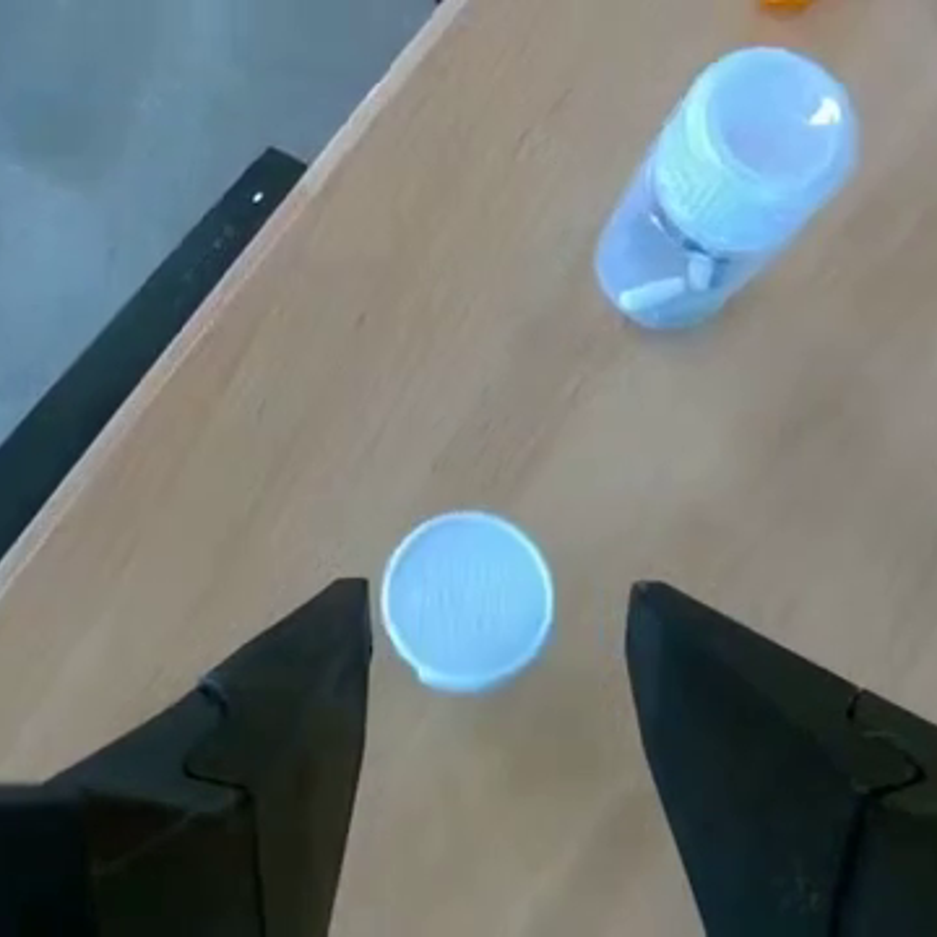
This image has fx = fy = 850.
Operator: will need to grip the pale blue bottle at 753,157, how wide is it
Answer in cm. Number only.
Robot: 3.1
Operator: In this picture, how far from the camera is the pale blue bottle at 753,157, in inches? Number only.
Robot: 5.7
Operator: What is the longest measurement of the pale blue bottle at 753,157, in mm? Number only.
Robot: 63
